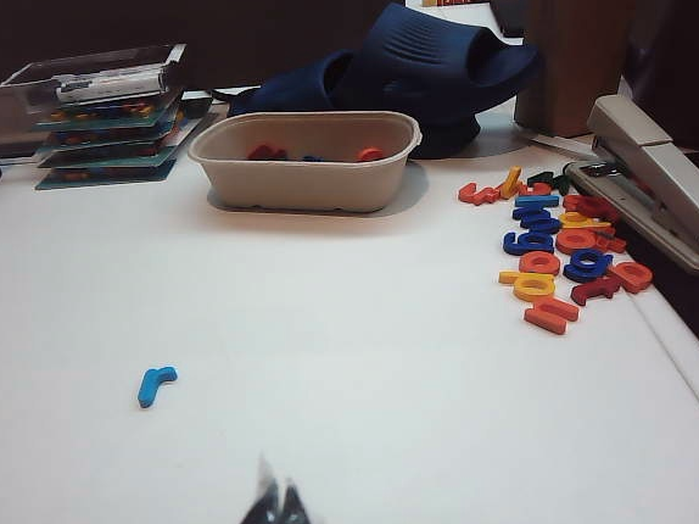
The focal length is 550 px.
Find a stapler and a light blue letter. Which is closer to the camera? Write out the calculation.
Stapler: pixel (654, 174), depth: about 36.4 cm
Light blue letter: pixel (155, 383), depth: about 29.8 cm
Comparison: 29.8 < 36.4
Closer: light blue letter
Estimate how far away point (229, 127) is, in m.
0.506
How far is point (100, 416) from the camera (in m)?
0.288
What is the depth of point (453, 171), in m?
0.489
